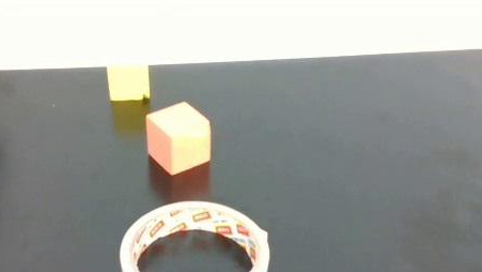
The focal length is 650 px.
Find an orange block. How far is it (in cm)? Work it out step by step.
Pixel: (179, 131)
Edges: (168, 107), (189, 167)
Span in the image = √((189 − 168)² + (167 − 107)²) = 64 px
True span ≈ 4.9 cm
Distance = focal length × true span / span in the image = 650 × 4.9 / 64 = 49.8 cm
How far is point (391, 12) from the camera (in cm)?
64.3
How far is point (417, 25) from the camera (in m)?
0.655
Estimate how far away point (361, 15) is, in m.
0.641
